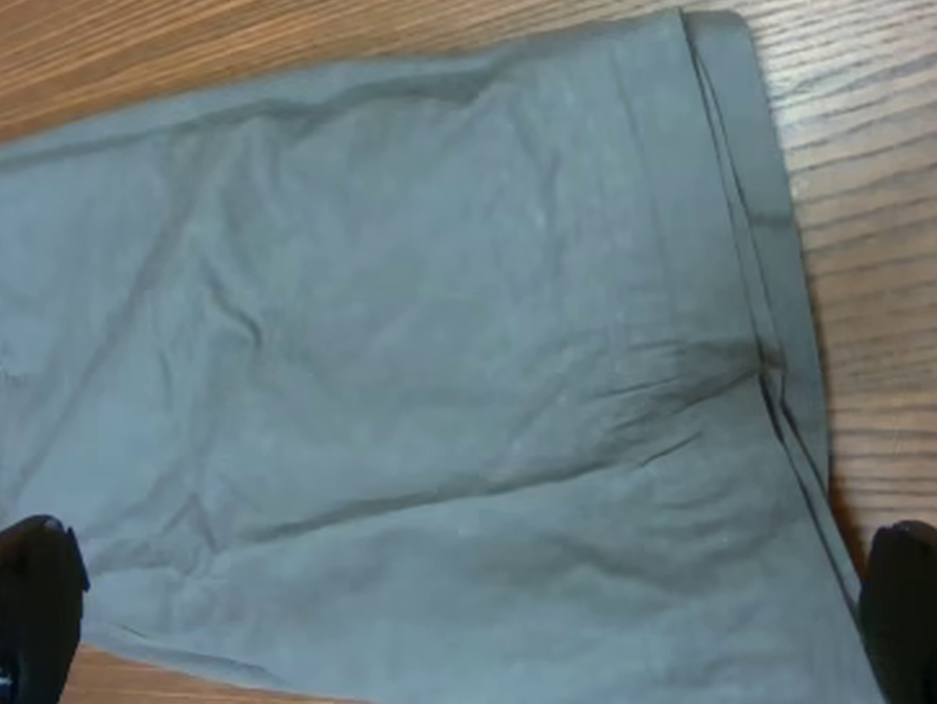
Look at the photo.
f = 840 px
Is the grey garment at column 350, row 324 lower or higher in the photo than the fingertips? higher
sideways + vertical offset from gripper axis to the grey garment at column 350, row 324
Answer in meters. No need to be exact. left 0.05 meters; down 0.11 meters
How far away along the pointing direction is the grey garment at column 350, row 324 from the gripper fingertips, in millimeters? approx. 253 millimeters
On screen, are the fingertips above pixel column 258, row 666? yes
